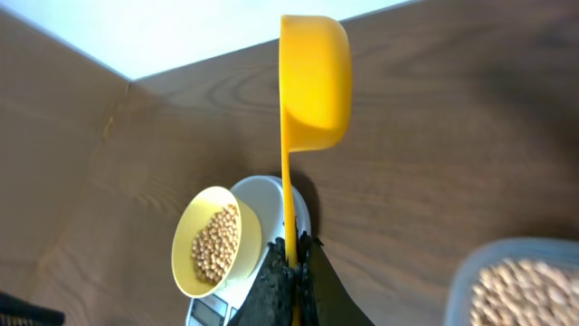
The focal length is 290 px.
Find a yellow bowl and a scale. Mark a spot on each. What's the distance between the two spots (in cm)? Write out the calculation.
Yellow bowl: at (215, 197), depth ≈ 35.8 cm
Scale: at (258, 190), depth ≈ 36.2 cm
Offset across the image ≈ 5.2 cm
Depth offset = 36.2 − 35.8 = 0.4 cm
Total distance = √(offset across the image² + depth offset²) = √(5.2² + 0.4²) = 5.2 cm
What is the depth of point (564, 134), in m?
0.23
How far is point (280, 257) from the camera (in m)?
0.09
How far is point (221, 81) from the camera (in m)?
0.60
